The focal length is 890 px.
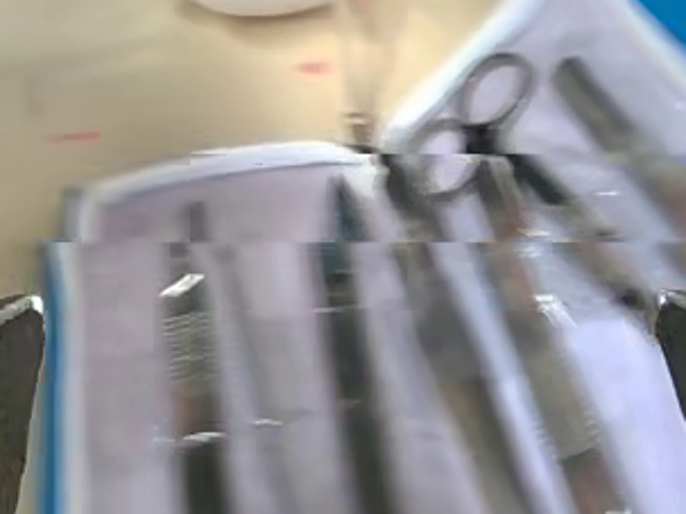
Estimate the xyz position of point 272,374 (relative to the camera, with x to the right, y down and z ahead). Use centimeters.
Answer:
(-1.6, 2.7, 20.4)

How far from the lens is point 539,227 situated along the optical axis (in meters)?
0.226

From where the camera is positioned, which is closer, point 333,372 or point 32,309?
point 32,309

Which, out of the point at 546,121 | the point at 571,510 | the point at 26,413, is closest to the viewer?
the point at 26,413

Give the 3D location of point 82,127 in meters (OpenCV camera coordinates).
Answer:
(-0.084, -0.042, 0.283)

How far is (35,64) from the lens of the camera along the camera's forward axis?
312 mm

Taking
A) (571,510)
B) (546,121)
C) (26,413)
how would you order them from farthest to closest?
(546,121) > (571,510) > (26,413)

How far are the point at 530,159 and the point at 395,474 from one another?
0.310ft

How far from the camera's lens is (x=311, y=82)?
296mm

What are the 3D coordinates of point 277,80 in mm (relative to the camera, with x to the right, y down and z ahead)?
(-22, -59, 298)

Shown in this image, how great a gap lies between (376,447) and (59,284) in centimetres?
9.5

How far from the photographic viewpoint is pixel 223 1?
0.327 metres

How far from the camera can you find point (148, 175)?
0.841 feet

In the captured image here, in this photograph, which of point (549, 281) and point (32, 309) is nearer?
point (32, 309)

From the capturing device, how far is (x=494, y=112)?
243mm

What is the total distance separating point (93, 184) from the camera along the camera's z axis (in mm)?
260

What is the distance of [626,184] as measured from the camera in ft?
0.727

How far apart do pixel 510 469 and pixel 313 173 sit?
0.105 metres

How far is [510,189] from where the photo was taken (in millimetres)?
235

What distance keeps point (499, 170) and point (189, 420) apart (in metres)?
0.105

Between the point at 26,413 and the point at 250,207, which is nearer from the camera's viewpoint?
the point at 26,413

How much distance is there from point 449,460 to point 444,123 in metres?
0.100

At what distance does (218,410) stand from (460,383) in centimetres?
5.4
